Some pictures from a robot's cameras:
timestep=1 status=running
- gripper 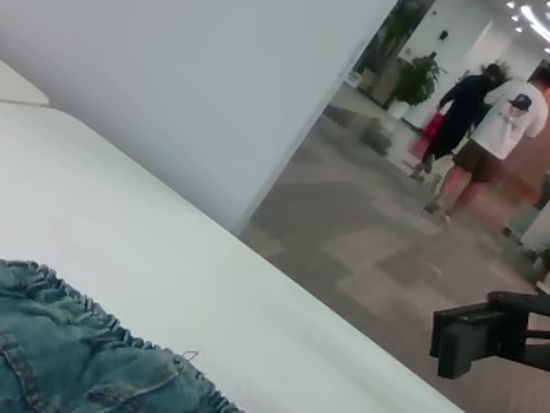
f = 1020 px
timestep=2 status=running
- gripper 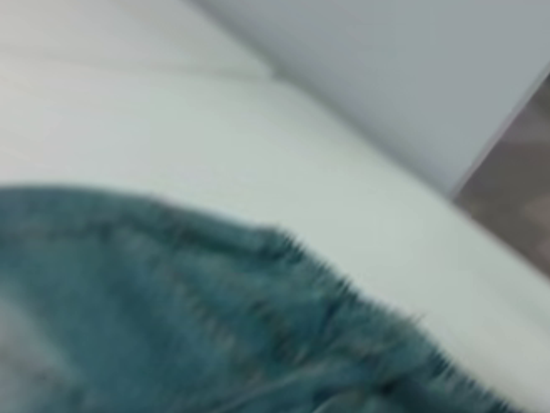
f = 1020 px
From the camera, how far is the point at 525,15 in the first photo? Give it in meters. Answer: Approximately 5.64 meters.
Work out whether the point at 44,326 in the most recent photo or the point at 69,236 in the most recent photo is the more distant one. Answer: I'd go with the point at 69,236 in the most recent photo.
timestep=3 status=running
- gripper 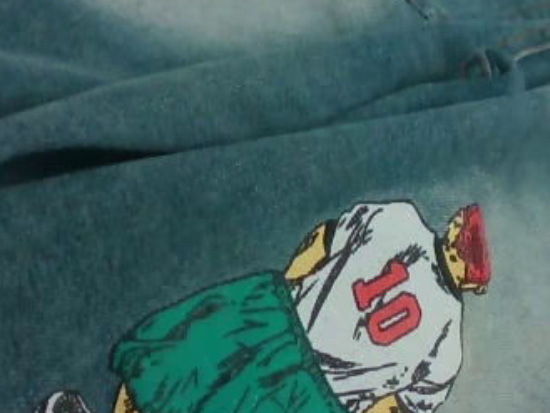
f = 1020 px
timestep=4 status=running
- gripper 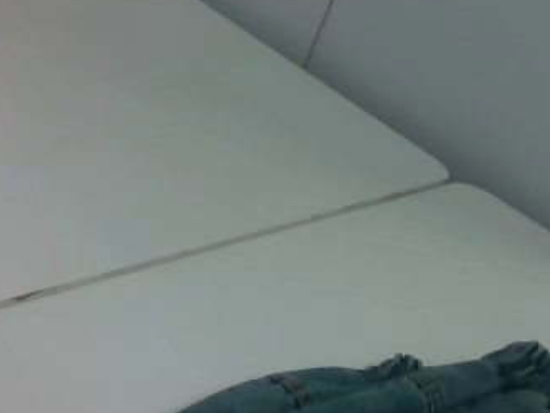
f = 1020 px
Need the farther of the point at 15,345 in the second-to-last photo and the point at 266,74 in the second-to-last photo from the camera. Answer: My answer is the point at 266,74 in the second-to-last photo.
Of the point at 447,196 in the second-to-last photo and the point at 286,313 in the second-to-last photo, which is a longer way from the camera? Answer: The point at 447,196 in the second-to-last photo is deeper.
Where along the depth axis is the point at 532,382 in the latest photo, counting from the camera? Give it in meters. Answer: Depth: 0.56 meters.
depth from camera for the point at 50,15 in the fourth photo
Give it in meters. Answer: Roughly 0.81 meters.
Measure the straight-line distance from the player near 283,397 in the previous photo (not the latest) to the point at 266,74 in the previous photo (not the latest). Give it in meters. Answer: 0.09 meters
